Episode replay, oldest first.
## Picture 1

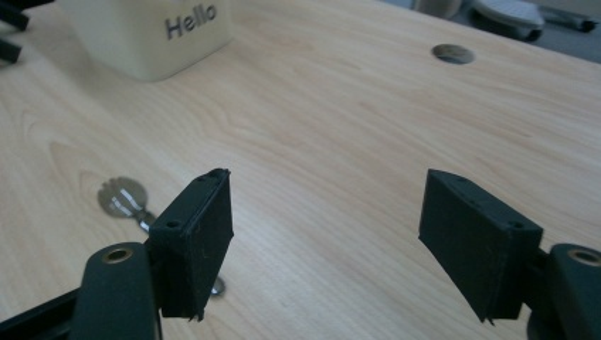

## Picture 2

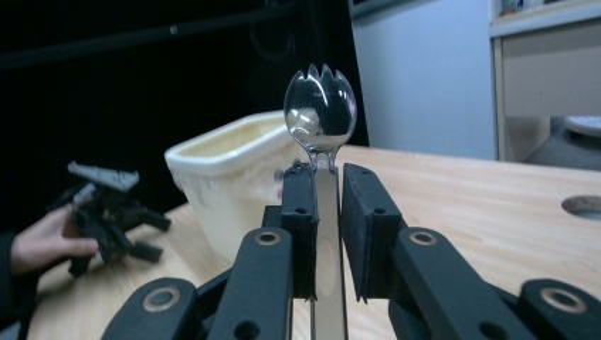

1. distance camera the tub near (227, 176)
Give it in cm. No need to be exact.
31 centimeters
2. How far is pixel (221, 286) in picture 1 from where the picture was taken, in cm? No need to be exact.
19 centimeters
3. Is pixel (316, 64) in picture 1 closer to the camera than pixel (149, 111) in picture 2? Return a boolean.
true
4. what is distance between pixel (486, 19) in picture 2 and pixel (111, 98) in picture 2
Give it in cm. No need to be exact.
157 centimeters
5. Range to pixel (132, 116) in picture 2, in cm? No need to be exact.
123 centimeters
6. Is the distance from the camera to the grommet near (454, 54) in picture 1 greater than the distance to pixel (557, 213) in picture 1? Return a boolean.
true
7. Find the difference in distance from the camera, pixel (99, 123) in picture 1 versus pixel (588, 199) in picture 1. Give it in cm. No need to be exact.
7 centimeters
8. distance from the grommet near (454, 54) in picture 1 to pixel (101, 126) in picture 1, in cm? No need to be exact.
40 centimeters
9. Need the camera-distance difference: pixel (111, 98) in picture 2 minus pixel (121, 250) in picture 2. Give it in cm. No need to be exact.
77 centimeters
